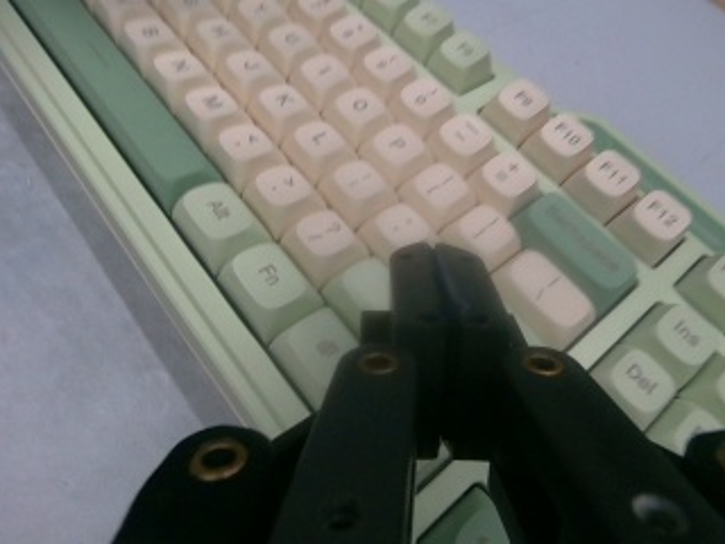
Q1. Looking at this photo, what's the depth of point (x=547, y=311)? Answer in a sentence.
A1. The camera is separated from point (x=547, y=311) by 12.5 cm.

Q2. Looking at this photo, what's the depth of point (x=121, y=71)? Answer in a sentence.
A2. The camera is separated from point (x=121, y=71) by 15.3 cm.

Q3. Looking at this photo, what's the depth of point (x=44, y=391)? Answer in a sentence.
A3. The camera is separated from point (x=44, y=391) by 12.8 cm.

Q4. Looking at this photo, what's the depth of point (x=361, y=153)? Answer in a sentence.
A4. The camera is separated from point (x=361, y=153) by 15.2 cm.

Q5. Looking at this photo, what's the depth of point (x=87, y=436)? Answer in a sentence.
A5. The camera is separated from point (x=87, y=436) by 12.4 cm.

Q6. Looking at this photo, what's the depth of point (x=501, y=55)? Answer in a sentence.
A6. The camera is separated from point (x=501, y=55) by 23.9 cm.

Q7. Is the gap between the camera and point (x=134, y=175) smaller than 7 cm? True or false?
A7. False

